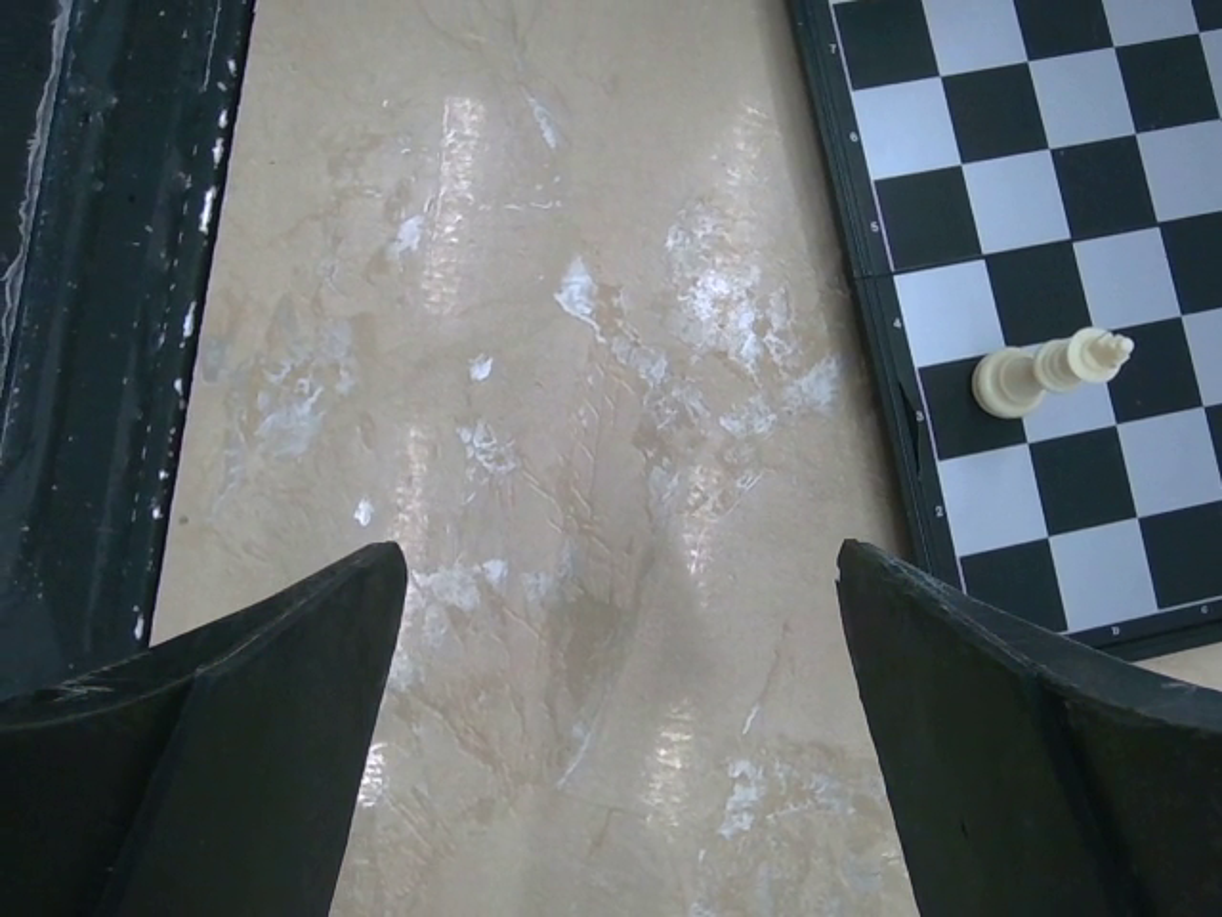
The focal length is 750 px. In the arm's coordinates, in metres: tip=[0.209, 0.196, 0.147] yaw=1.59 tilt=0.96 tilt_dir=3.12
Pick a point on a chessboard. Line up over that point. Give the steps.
Chessboard: pixel (1032, 211)
Spot straight below the gripper: (598, 547)
Error right in the picture: about 0.162 m
Error up in the picture: about 0.127 m
Picture right, in the arm's axes = (cos(yaw), sin(yaw)) = (cos(1.59), sin(1.59)) = (-0.019, 1.000)
Picture up, in the arm's axes = (-sin(yaw), cos(yaw)) = (-1.000, -0.019)
Move = error right * picture right + error up * picture up = 0.162 * (-0.019, 1.000) + 0.127 * (-1.000, -0.019) = (-0.130, 0.160) m
Target = tip + move = (0.209, 0.196) + (-0.130, 0.160) = (0.079, 0.356) m
Distance to move = sqrt((-0.130)^2 + 0.160^2) = 0.206 m
Lined up to begin with (within 0.02 m)? 0.206 >= 0.02, so no
